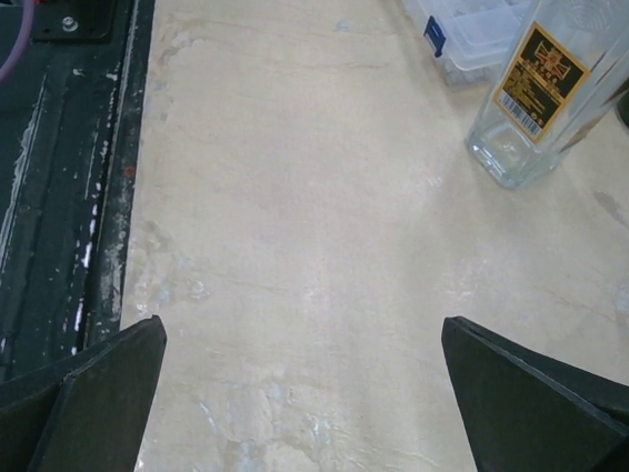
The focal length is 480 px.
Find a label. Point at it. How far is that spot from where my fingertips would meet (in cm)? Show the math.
Where the fingertips would meet: pixel (303, 330), depth: about 14.6 cm
Label: pixel (546, 77), depth: about 28.8 cm
Ahead = object depth - fingertip depth = 28.8 - 14.6 = 14.2 cm
Right of the fingertips: about 14.4 cm
Down from the fingertips: about -11.7 cm
Distance = sqrt(ahead^2 + right^2 + down^2) = sqrt(14.2^2 + 14.4^2 + (-11.7)^2) = 23.4 cm
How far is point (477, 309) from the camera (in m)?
0.338
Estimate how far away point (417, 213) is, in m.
0.371
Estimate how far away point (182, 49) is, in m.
0.443
